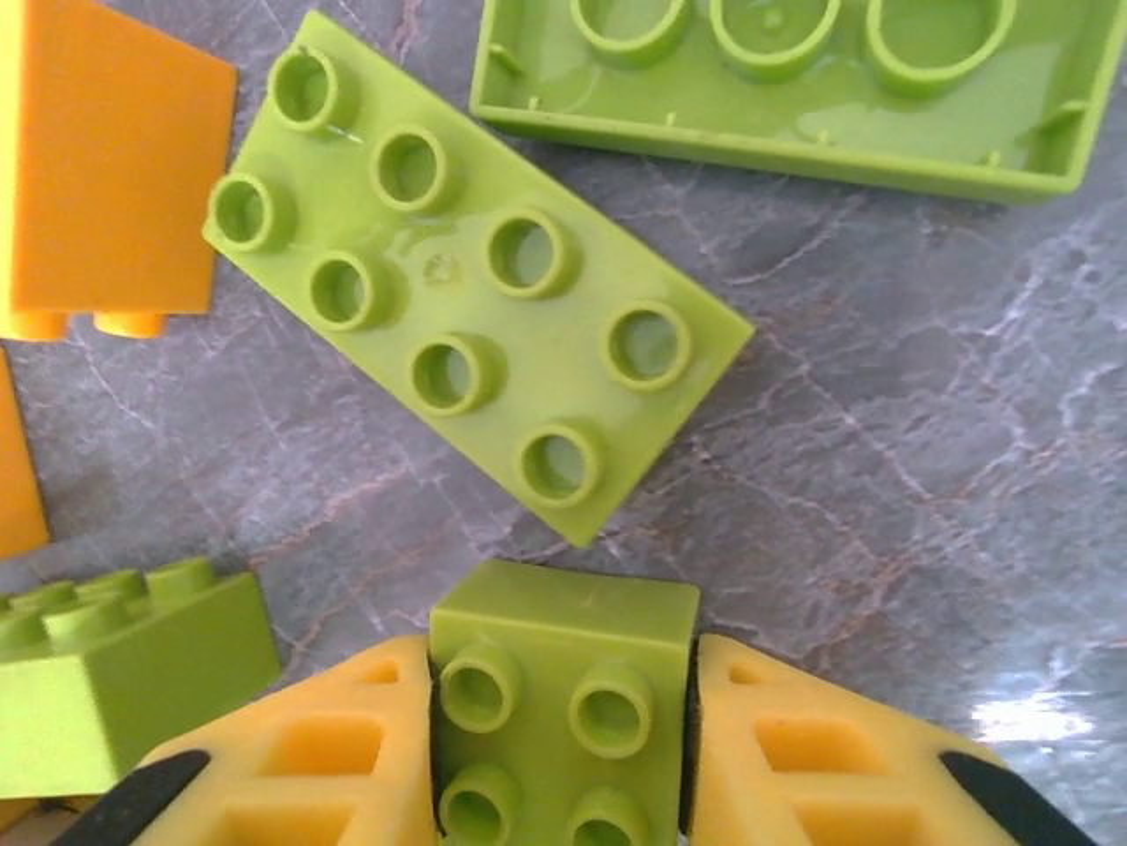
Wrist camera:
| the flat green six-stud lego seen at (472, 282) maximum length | 6 cm |
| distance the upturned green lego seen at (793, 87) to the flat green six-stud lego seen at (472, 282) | 4 cm |
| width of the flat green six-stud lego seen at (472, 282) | 3 cm |
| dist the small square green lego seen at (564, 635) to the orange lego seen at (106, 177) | 8 cm |
